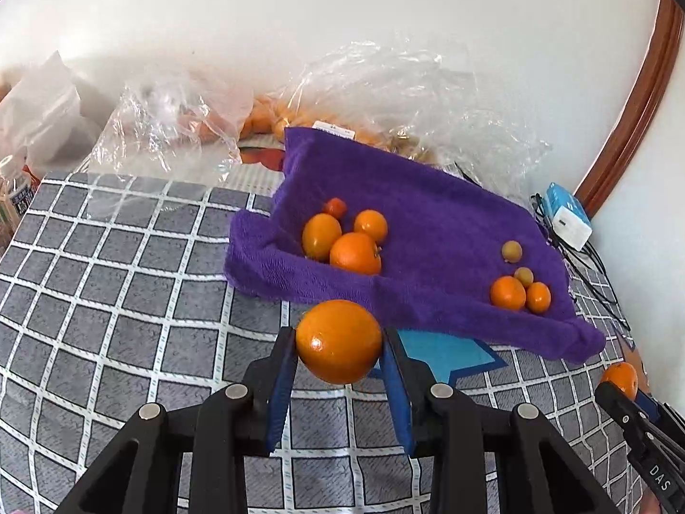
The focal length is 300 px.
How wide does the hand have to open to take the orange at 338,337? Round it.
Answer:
I'd put it at 3 cm.
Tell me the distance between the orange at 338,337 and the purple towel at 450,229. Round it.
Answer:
Straight line: 27 cm.
